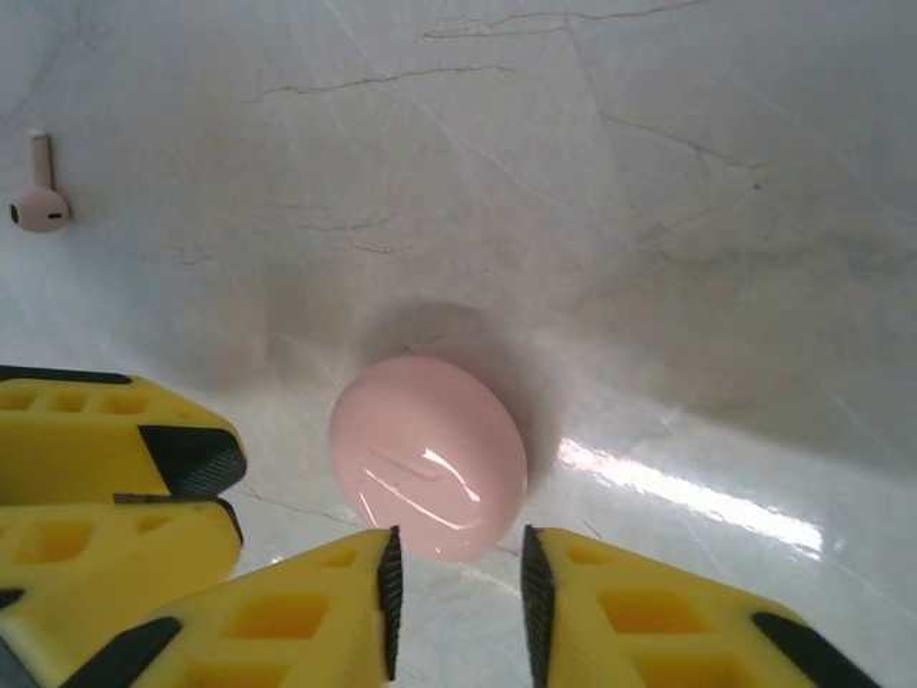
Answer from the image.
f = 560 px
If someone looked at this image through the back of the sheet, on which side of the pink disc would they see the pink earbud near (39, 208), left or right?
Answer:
right
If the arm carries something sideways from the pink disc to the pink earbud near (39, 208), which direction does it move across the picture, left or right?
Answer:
left
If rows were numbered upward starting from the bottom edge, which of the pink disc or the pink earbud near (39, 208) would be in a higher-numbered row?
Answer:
the pink earbud
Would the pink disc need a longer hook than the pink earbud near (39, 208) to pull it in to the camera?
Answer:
no
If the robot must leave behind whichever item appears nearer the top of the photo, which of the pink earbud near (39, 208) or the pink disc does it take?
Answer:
the pink disc
